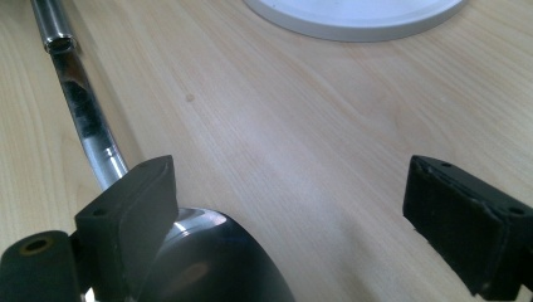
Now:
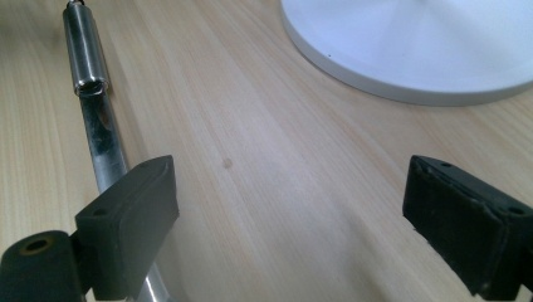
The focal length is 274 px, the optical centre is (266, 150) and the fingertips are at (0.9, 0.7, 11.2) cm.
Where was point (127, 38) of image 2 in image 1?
[91, 4]
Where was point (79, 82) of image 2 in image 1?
[48, 39]
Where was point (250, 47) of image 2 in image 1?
[207, 7]
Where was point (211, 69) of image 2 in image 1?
[173, 27]
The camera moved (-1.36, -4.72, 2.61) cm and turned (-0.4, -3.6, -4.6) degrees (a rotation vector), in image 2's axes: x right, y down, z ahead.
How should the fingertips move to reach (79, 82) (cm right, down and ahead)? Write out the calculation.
Same point in image 1: (48, 39)
Lens distortion: small
Corrected for the turn = (48, 39) rotated by (0.4, 3.6, 4.6) degrees = (83, 26)
Disparity in y = 26 - 82 = -56 px
Pixels from centre = 26 - 150 = -124 px
Depth = (focal length * move down - pixels from centre * move ahead) / disparity = (274 * (-4.72) - (-124) * 2.61) / (-56) = (-1293.28 - (-323.64)) / (-56) = -969.64 / (-56) = 17.3 cm
Right of the camera = (x - centre x) * depth / focal length = (79 - 266) * 17.3 / 274 = -11.8 cm
Down from the camera = (y - centre y) * depth / focal length = (82 - 150) * 17.3 / 274 = -4.3 cm
Offset = (right, down, depth) - fingertips = (-11.8, -4.3, 17.3) - (0.9, 0.7, 11.2) = (-12.7, -5.0, 6.1) cm
Is that point where the fingertips would close? no
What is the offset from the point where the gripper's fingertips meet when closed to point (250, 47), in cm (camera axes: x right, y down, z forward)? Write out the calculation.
Same point in image 1: (207, 7)
Lens distortion: small
Corrected for the turn = (207, 7) rotated by (0.4, 3.6, 4.6) degrees = (236, 2)
Disparity in y = 2 - 47 = -45 px
Pixels from centre = 2 - 150 = -148 px
Depth = (focal length * move down - pixels from centre * move ahead) / disparity = (274 * (-4.72) - (-148) * 2.61) / (-45) = (-1293.28 - (-386.28)) / (-45) = -907 / (-45) = 20.2 cm
Right of the camera = (x - centre x) * depth / focal length = (250 - 266) * 20.2 / 274 = -1.2 cm
Down from the camera = (y - centre y) * depth / focal length = (47 - 150) * 20.2 / 274 = -7.6 cm
Offset = (right, down, depth) - fingertips = (-1.2, -7.6, 20.2) - (0.9, 0.7, 11.2) = (-2.1, -8.3, 9.0) cm
Is that point where the fingertips would close? no
